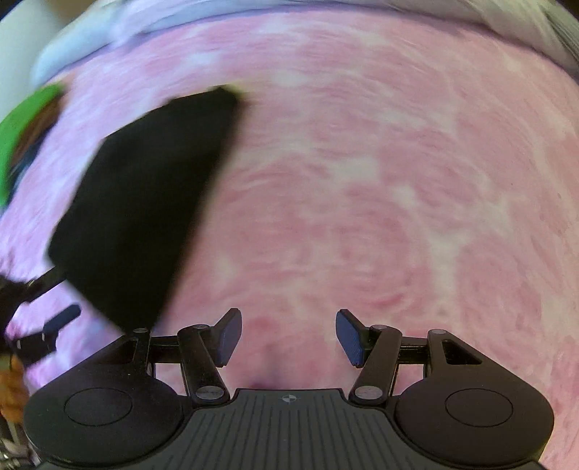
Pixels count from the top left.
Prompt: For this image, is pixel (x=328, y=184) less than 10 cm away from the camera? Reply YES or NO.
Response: NO

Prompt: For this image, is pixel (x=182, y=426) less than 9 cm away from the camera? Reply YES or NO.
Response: YES

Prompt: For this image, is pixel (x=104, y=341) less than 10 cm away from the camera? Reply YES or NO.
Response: NO

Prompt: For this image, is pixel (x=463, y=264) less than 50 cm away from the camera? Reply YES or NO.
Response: YES

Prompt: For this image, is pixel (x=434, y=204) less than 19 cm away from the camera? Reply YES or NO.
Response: NO

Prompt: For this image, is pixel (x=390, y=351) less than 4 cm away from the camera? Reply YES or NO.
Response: NO

